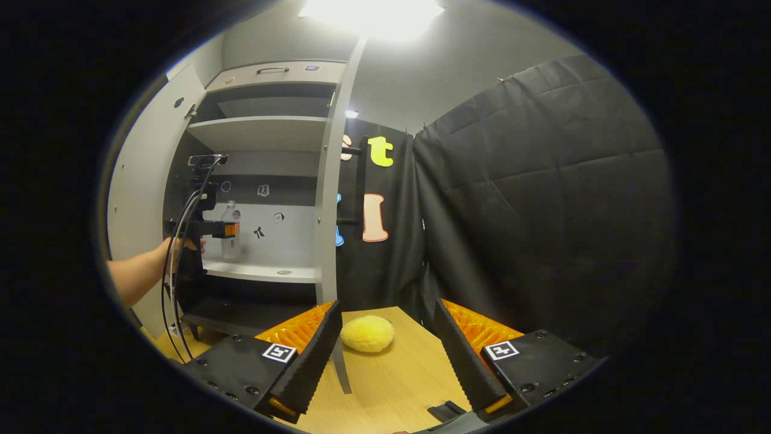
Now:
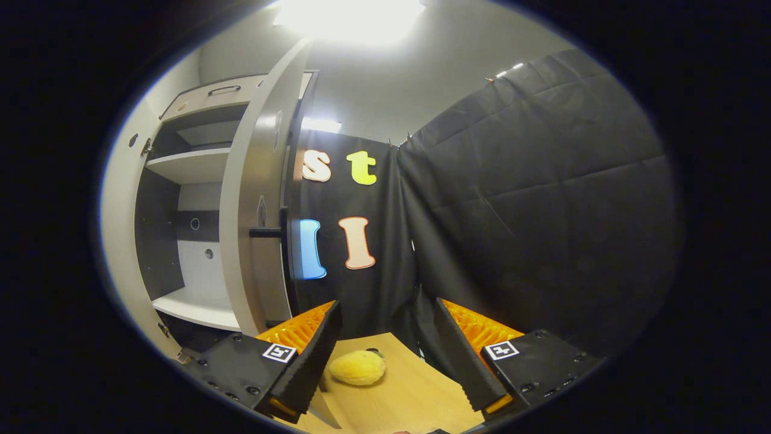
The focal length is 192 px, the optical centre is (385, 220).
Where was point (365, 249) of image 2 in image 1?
[379, 224]
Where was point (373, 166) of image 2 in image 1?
[390, 150]
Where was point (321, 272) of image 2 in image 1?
[339, 241]
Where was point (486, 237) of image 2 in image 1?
[491, 215]
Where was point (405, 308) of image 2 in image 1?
[412, 286]
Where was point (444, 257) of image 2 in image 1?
[452, 235]
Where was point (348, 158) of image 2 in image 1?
[368, 141]
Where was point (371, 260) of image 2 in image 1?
[384, 235]
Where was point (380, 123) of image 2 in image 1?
[398, 113]
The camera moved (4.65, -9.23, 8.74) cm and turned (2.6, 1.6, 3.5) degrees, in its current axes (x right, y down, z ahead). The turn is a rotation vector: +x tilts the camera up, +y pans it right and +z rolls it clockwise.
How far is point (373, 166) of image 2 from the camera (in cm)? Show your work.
Match in image 1: (390, 150)
Lens distortion: too large to triangulate
Estimated depth ≈ 113.3 cm
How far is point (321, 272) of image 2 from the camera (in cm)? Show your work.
Match in image 1: (339, 241)
Lens distortion: too large to triangulate
Estimated depth ≈ 79.7 cm
